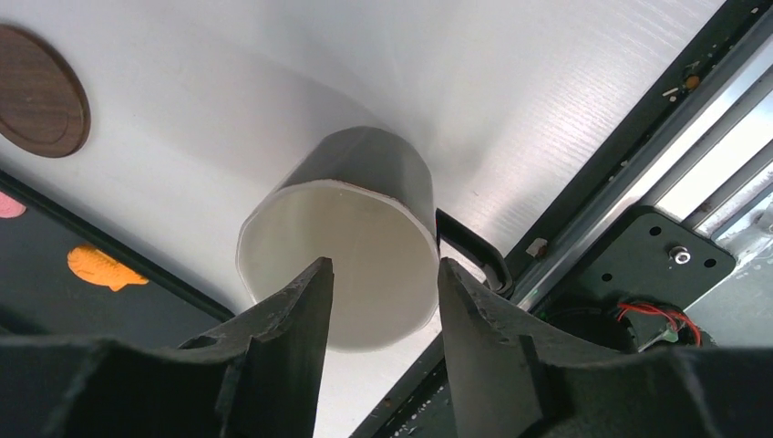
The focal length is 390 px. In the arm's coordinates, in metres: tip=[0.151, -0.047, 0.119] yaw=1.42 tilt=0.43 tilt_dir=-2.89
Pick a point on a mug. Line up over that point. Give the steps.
Mug: at (347, 212)
Where the gripper would land: (416, 167)
Offset right in the image ≈ -0.035 m
Offset up in the image ≈ -0.017 m
Image right, in the arm's axes = (cos(yaw), sin(yaw)) = (cos(1.42), sin(1.42)) = (0.150, 0.989)
Image up, in the arm's axes = (-sin(yaw), cos(yaw)) = (-0.989, 0.150)
Move = offset right * image right + offset up * image up = -0.035 * (0.150, 0.989) + (-0.017) * (-0.989, 0.150) = (0.012, -0.037) m
Goal = tip + move = (0.151, -0.047) + (0.012, -0.037) = (0.163, -0.084) m
Length of the move = sqrt(0.012^2 + (-0.037)^2) = 0.039 m
Lined up to begin with (within 0.02 m)? 0.039 >= 0.02, so no
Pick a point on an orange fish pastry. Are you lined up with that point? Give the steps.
Orange fish pastry: at (95, 266)
Where the gripper would land: (416, 167)
Offset right in the image ≈ -0.260 m
Offset up in the image ≈ -0.101 m
Image right, in the arm's axes = (cos(yaw), sin(yaw)) = (cos(1.42), sin(1.42)) = (0.150, 0.989)
Image up, in the arm's axes = (-sin(yaw), cos(yaw)) = (-0.989, 0.150)
Move = offset right * image right + offset up * image up = -0.260 * (0.150, 0.989) + (-0.101) * (-0.989, 0.150) = (0.061, -0.272) m
Goal = tip + move = (0.151, -0.047) + (0.061, -0.272) = (0.212, -0.319) m
Length of the move = sqrt(0.061^2 + (-0.272)^2) = 0.279 m
Lined up (within 0.02 m)? 0.279 >= 0.02, so no
